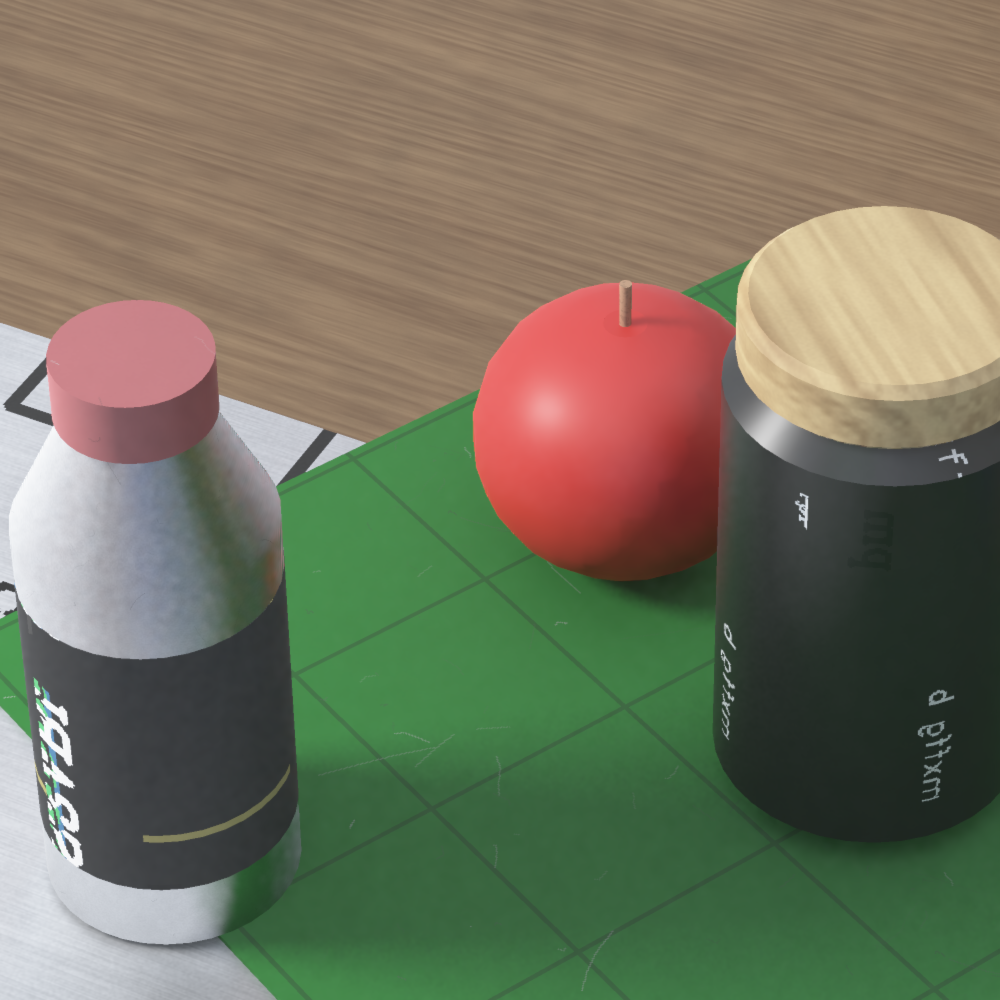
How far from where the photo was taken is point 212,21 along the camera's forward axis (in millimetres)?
2727

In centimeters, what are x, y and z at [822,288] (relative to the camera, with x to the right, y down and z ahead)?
(5.9, -3.9, 82.1)

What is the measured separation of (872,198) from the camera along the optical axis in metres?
2.587

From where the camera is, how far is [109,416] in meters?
0.787

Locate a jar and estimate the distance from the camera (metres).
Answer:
[862,527], 0.817 metres

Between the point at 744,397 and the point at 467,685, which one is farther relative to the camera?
the point at 467,685

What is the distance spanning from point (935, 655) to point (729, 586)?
0.042 meters

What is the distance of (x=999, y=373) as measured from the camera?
0.805 metres

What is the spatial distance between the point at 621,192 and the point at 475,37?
0.176 m

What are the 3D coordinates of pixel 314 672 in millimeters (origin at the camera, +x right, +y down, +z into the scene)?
(-38, 35, 917)

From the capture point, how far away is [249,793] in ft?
2.767

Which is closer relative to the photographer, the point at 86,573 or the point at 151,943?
the point at 86,573

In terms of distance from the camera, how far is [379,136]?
263.8 cm

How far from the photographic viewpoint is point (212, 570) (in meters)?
0.805

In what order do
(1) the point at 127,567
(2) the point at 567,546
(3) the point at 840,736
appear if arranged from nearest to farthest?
(1) the point at 127,567 → (3) the point at 840,736 → (2) the point at 567,546

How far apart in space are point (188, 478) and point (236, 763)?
6.4cm

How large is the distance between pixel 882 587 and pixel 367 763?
0.411ft

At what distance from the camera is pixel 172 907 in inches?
33.63
